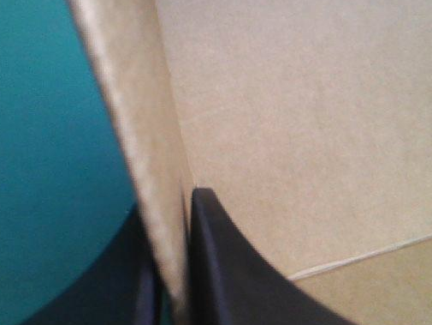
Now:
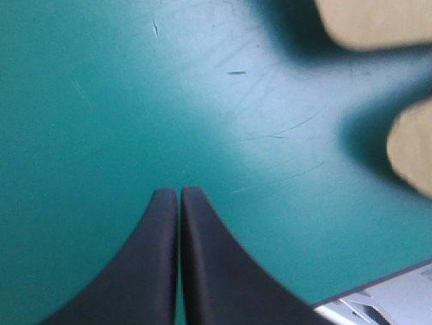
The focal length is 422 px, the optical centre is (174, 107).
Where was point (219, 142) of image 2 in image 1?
out of view
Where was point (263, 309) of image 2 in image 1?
on the gripper
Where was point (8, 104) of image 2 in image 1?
out of view
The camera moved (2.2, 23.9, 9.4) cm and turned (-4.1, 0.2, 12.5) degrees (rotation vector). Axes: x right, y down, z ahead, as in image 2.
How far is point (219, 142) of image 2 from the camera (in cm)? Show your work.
Same point in image 1: out of view, so can't triangulate
Estimated depth ≈ 23.1 cm
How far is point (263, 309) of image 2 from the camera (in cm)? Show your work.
Same point in image 1: it moves with the camera, so can't triangulate
Estimated depth ≈ 6.3 cm
